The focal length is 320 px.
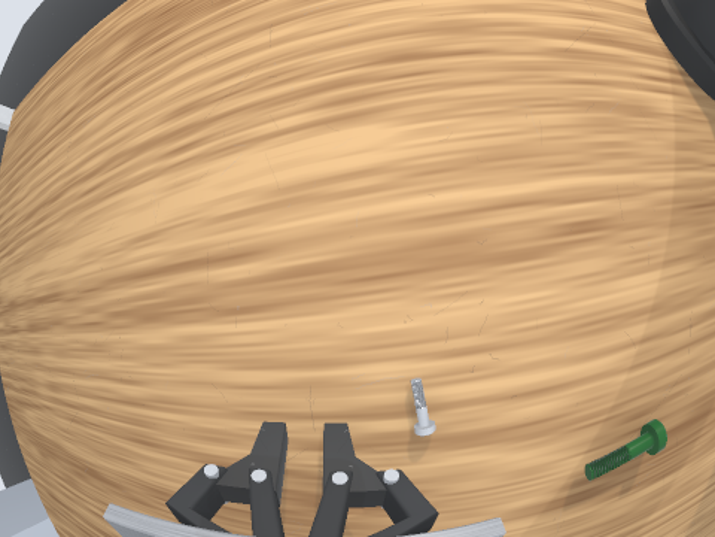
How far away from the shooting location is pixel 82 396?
0.140 metres

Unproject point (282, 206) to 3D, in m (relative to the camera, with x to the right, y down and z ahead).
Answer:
(-0.029, -0.024, 0.119)

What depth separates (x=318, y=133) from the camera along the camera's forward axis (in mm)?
118

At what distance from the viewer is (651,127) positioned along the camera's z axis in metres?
0.092

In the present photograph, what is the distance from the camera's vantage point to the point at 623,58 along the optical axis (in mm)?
94

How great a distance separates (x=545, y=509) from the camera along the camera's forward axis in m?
0.094

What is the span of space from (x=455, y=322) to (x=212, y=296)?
0.315ft

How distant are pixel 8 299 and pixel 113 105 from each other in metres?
0.222

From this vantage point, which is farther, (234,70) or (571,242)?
(234,70)

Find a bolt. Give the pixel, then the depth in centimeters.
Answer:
[422, 412], 10.1 centimeters

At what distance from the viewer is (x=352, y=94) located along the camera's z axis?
11.6 centimetres

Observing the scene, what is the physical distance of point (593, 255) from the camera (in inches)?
3.85

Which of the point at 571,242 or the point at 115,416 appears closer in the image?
the point at 571,242

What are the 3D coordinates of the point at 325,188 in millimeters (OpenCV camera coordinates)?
(-12, -30, 116)

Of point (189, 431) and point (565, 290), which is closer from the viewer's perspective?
point (565, 290)

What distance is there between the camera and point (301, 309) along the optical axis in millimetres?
116

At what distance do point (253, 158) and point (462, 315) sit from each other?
0.102 m

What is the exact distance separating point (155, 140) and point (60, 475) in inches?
11.82
